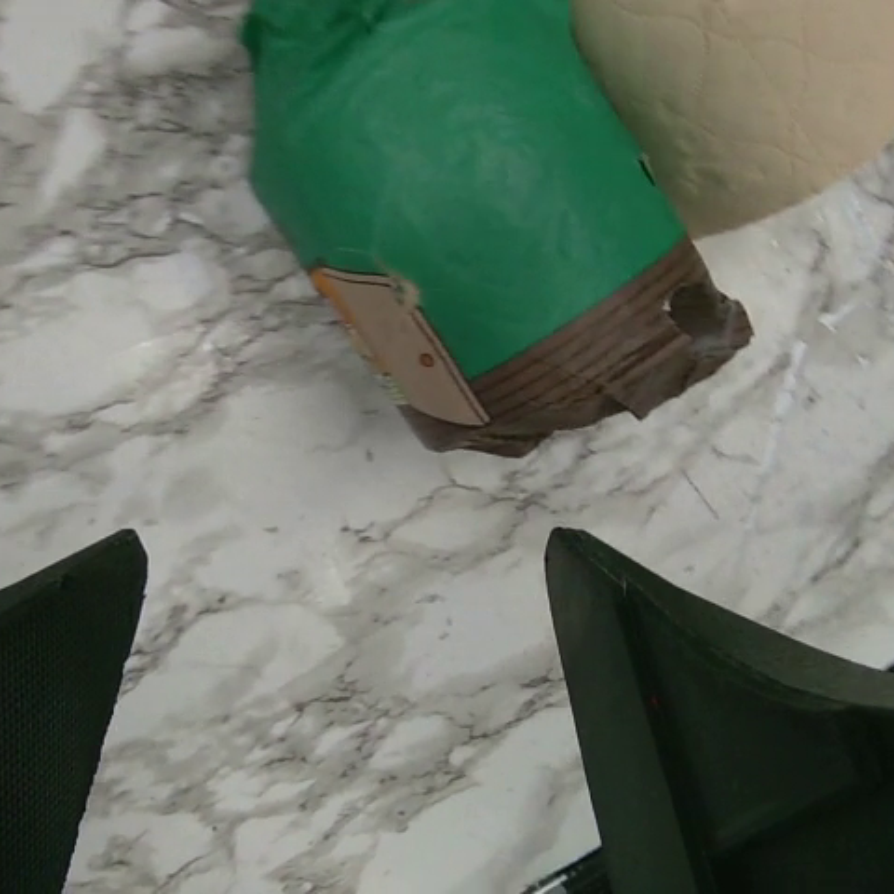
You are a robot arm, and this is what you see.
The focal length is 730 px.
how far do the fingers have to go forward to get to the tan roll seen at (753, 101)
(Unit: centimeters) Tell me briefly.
Approx. 14.0 centimeters.
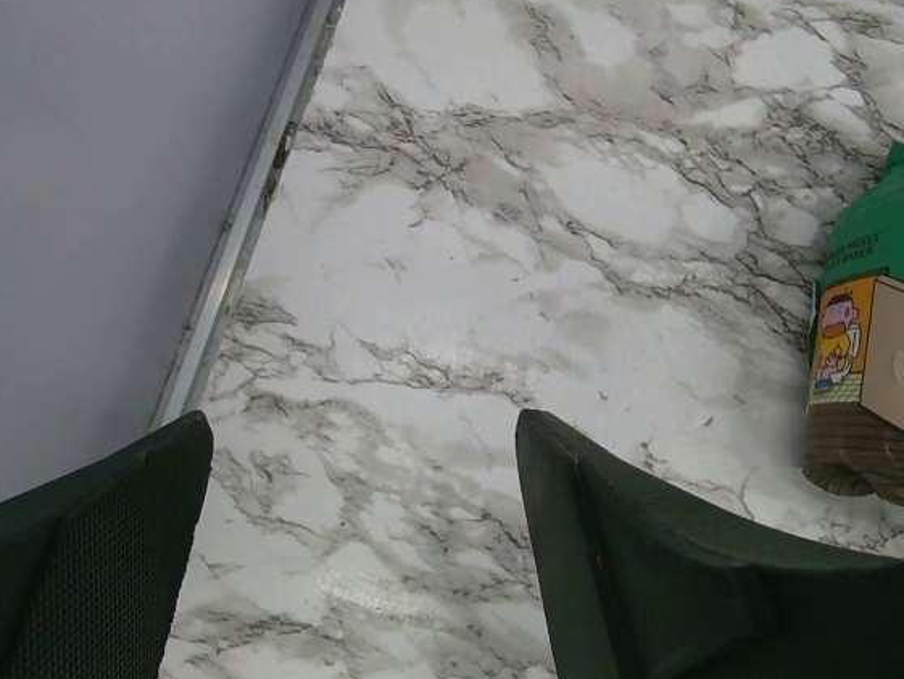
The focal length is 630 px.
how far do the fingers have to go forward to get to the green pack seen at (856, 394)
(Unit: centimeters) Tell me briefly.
Approx. 7.1 centimeters.
